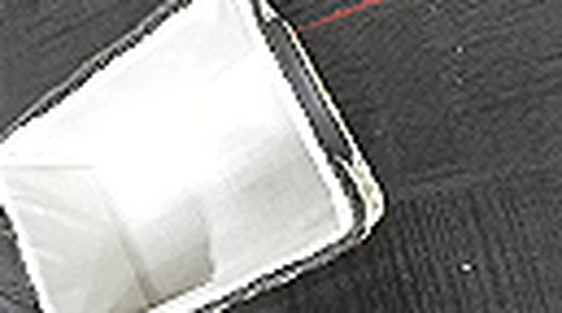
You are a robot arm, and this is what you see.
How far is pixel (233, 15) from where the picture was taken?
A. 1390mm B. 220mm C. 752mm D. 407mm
D.
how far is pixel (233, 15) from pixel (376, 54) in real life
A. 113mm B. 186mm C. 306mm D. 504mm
B.
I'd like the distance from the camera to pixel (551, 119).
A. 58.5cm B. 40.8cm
B.
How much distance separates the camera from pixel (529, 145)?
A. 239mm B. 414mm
B.
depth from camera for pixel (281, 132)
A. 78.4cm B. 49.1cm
B.
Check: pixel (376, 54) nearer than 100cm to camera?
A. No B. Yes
B.
